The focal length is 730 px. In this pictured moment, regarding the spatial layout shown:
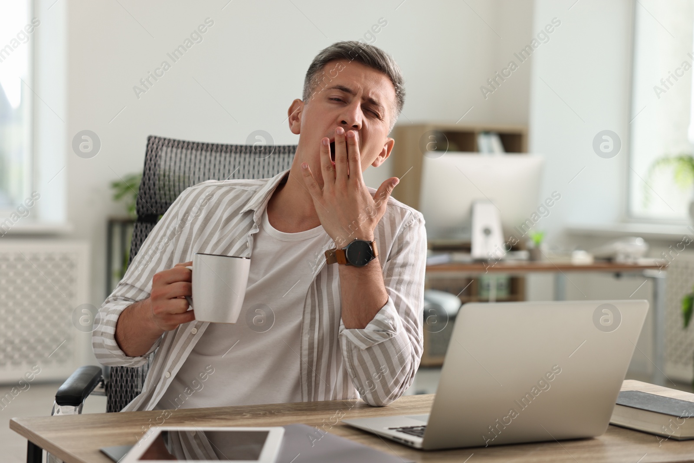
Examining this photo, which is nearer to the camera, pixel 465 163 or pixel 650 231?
pixel 465 163

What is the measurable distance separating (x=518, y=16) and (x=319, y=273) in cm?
418

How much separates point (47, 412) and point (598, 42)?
4.12m

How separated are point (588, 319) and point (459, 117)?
434 centimetres

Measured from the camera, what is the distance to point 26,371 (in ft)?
12.4

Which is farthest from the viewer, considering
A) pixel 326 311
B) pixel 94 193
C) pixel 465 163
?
pixel 94 193

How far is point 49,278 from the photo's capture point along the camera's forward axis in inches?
149

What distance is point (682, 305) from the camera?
4094 mm

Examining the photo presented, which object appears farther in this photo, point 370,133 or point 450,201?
point 450,201

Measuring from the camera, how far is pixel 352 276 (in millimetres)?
1135

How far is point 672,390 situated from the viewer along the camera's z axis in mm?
1170

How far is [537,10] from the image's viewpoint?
15.8 feet

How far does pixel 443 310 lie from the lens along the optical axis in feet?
12.4

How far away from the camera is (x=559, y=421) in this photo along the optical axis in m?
0.88

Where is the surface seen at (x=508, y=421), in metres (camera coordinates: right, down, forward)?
(0.19, 0.22, 0.85)

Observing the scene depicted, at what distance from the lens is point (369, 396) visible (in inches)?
42.6

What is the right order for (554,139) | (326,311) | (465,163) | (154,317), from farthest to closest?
1. (554,139)
2. (465,163)
3. (326,311)
4. (154,317)

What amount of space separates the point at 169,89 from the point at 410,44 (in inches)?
65.2

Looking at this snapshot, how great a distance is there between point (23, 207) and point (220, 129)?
3.86 ft

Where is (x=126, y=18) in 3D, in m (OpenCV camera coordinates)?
(-1.20, -1.16, 3.95)

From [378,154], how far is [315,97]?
16cm

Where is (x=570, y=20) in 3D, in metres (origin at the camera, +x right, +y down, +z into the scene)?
(1.51, -1.43, 4.92)
